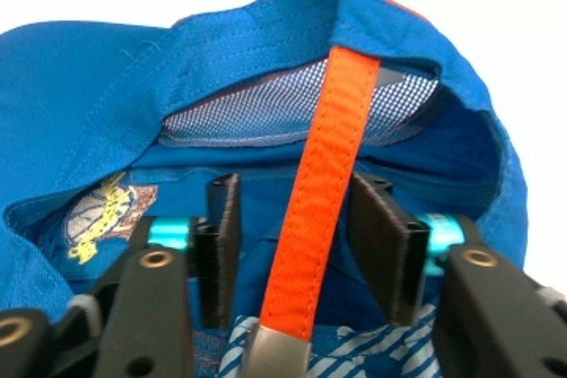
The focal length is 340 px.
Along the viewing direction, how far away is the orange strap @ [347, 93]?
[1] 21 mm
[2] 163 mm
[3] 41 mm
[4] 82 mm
4
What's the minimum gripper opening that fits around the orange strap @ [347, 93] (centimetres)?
1.2 cm.
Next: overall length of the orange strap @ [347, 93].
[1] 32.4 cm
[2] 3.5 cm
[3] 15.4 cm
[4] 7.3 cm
4
